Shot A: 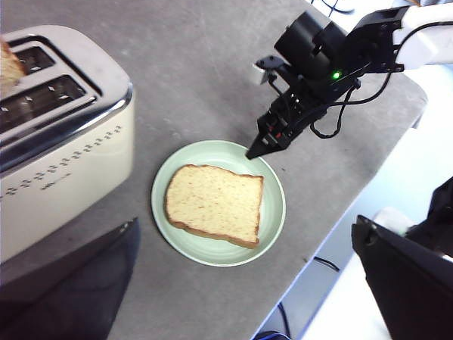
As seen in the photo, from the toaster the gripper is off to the right.
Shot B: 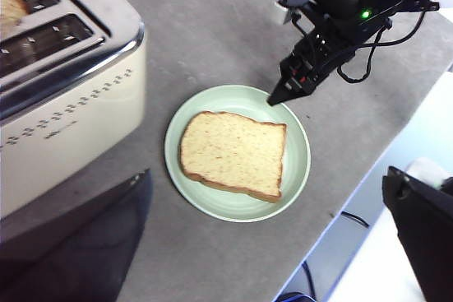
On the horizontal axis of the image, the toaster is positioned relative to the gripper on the left.
